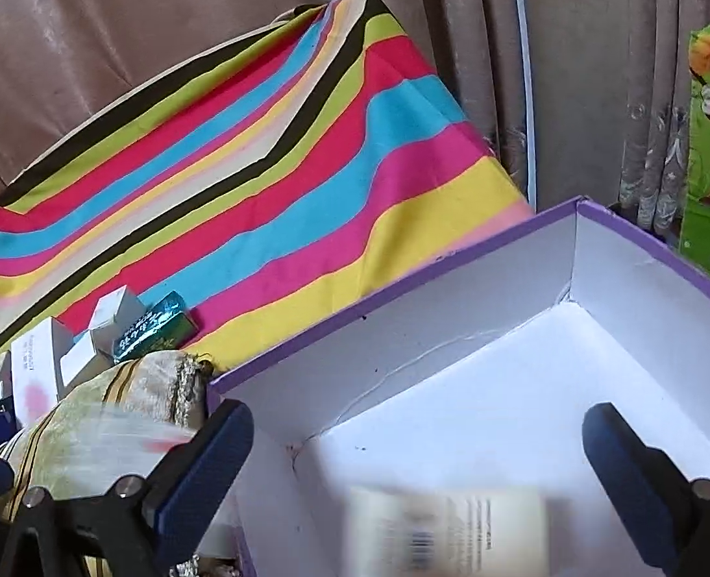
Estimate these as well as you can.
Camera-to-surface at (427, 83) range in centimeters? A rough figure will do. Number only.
31
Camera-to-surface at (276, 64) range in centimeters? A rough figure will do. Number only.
59
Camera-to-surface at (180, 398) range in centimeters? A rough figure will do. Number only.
21
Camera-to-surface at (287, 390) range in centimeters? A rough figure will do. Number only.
26
